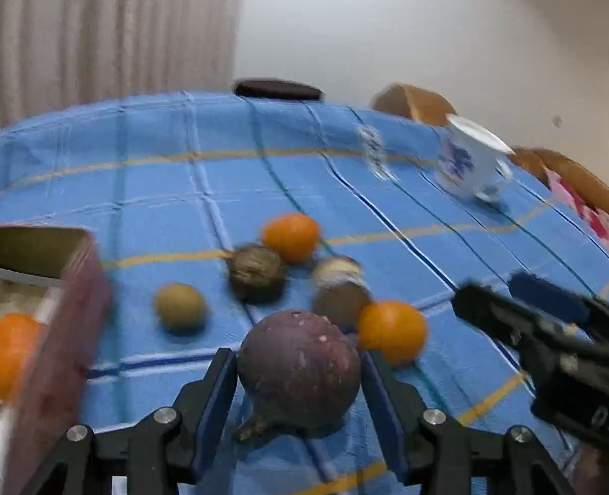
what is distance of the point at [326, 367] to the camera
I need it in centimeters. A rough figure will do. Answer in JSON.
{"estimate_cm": 10}

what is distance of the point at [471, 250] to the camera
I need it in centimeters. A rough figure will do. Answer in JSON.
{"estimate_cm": 27}

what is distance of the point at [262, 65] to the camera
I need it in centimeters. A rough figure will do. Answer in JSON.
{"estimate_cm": 221}

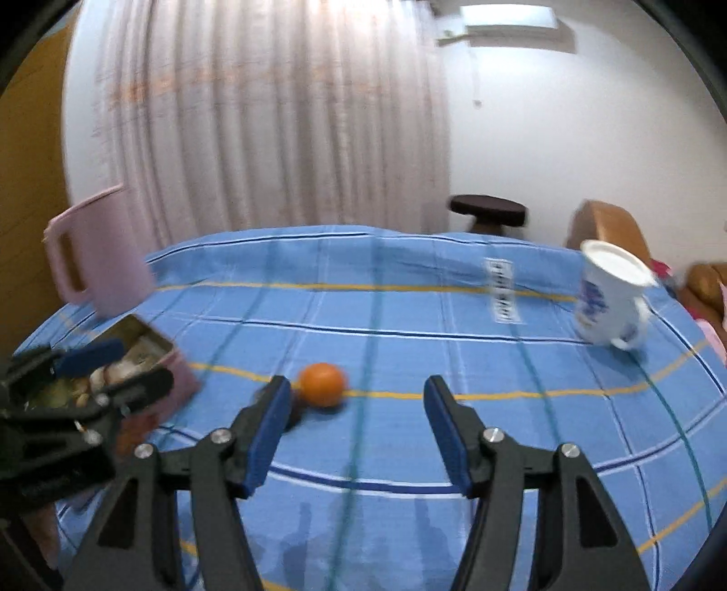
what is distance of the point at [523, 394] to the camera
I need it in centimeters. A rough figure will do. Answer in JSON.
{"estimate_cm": 19}

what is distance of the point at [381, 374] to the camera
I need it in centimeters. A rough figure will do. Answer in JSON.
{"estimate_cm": 23}

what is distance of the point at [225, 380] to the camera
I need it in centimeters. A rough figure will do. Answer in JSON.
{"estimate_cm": 23}

